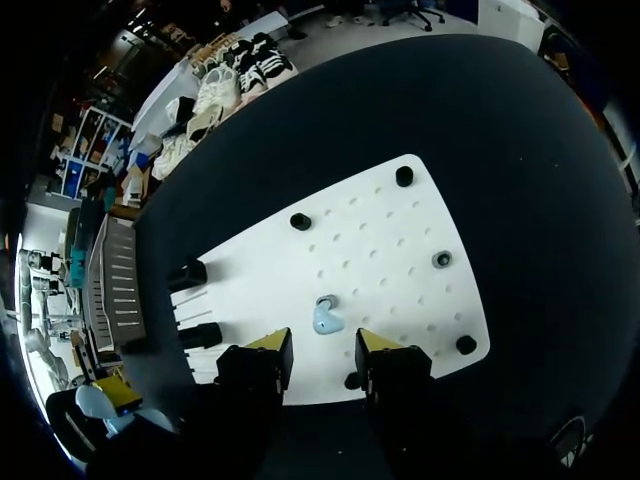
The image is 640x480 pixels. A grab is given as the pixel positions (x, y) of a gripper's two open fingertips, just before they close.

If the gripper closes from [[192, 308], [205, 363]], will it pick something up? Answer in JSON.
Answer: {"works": true}

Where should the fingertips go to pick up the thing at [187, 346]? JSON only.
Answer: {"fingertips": [[200, 314], [213, 356]]}

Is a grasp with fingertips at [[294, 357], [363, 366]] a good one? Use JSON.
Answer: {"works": false, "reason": "misses"}

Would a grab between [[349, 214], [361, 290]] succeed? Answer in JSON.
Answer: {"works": false, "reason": "misses"}

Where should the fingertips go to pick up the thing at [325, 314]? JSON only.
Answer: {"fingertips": [[307, 318], [363, 301]]}

